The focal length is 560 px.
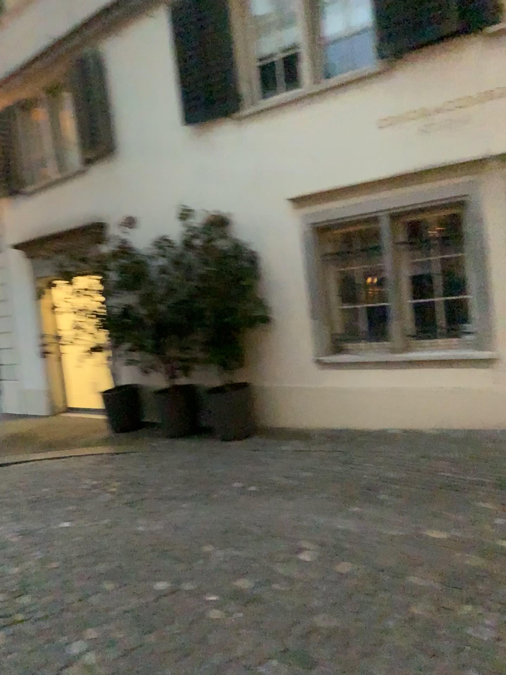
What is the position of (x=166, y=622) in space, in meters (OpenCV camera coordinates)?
(-0.39, 1.32, 2.52)

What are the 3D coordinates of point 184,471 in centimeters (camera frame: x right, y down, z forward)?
(-58, 122, 482)

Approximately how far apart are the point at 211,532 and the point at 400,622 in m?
1.44

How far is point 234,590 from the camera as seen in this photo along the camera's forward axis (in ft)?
8.96

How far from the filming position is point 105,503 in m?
4.27

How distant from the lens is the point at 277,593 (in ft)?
8.73

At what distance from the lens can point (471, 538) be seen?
9.77 feet

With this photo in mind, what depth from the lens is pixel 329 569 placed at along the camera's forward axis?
2.82m

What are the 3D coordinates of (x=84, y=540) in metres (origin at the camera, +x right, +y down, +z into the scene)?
(-1.08, 1.36, 3.62)

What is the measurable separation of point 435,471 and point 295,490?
1.03 meters

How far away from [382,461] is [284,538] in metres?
1.50

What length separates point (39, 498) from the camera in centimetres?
461

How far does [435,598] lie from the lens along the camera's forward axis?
2447mm

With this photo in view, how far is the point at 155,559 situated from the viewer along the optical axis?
320 centimetres

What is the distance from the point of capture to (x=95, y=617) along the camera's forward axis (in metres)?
2.65
